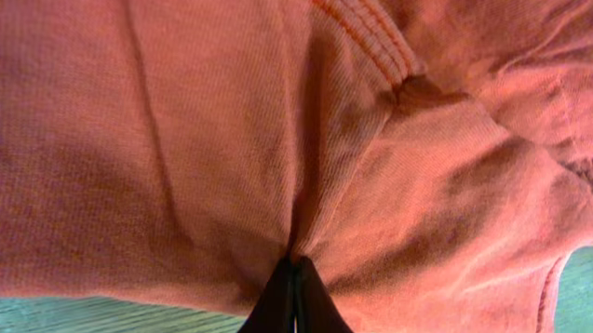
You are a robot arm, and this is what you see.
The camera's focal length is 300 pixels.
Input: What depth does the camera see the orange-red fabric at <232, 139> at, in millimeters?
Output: 81mm
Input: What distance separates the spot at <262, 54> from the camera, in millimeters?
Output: 79mm
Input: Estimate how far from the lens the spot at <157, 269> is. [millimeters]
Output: 80mm
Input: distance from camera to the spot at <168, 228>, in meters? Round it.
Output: 0.08m
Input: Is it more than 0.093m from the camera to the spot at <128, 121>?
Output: no
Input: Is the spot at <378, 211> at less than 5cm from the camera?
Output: no
